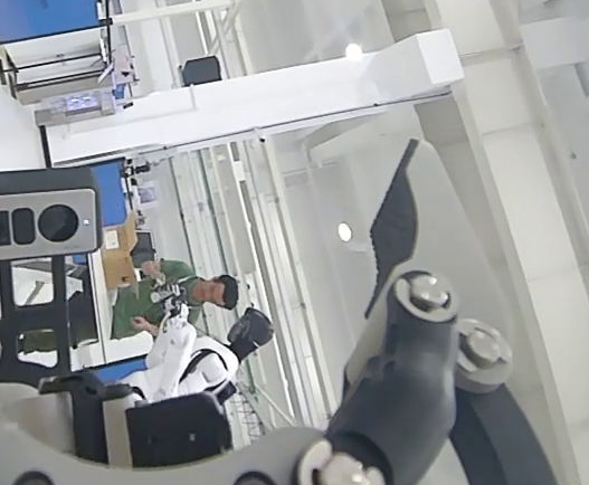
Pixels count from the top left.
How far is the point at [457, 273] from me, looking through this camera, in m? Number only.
0.10
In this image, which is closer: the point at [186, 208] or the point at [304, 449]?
point at [304, 449]
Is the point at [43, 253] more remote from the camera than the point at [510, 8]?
no
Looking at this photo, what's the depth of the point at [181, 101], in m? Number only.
5.59
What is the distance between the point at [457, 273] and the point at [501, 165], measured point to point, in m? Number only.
5.69
